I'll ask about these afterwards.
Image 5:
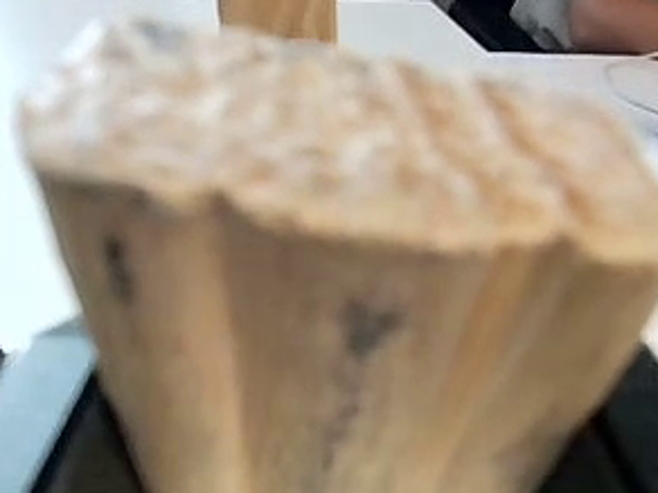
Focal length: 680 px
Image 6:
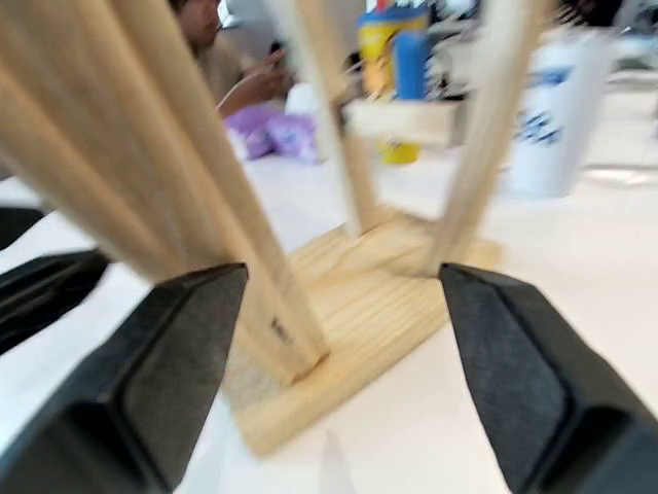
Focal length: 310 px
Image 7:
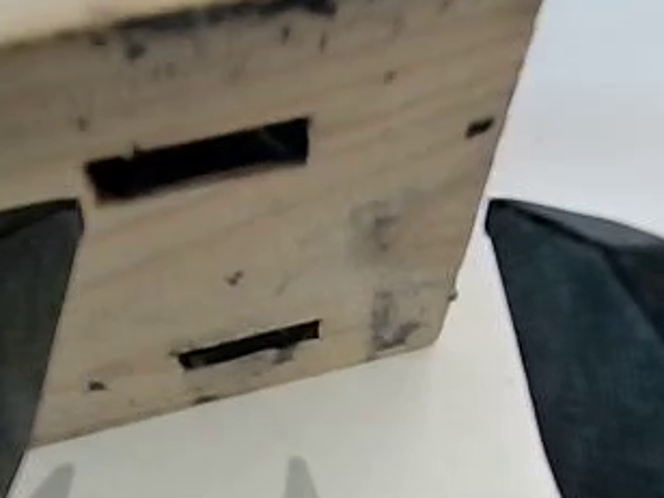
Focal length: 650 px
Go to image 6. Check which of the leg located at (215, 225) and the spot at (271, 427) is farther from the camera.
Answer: The spot at (271, 427)
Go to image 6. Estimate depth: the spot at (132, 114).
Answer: About 0.075 m
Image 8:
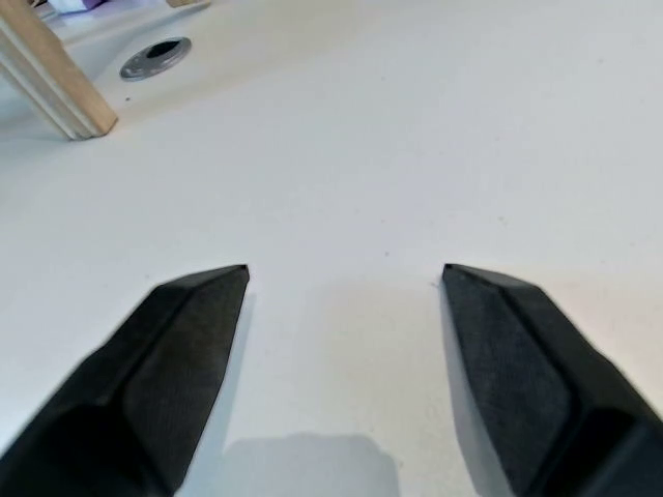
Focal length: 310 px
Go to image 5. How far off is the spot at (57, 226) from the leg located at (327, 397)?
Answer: About 0.028 m
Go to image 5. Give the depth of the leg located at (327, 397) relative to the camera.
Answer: About 0.061 m
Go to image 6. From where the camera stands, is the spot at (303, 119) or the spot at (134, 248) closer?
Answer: The spot at (134, 248)
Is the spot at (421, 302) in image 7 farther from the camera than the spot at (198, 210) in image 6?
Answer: Yep
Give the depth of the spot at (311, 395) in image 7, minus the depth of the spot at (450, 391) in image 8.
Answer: 0.103 m
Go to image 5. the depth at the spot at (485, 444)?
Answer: About 0.065 m
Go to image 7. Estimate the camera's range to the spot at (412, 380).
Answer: About 0.191 m
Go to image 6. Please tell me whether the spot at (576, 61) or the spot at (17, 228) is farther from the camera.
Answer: The spot at (576, 61)
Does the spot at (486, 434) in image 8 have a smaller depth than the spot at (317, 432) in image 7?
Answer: Yep
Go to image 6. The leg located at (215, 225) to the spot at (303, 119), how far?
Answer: About 0.498 m
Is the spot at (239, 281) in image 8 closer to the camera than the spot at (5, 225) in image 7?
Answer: Nope
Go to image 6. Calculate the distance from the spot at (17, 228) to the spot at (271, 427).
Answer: About 0.176 m
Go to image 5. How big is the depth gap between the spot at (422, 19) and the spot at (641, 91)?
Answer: About 0.116 m
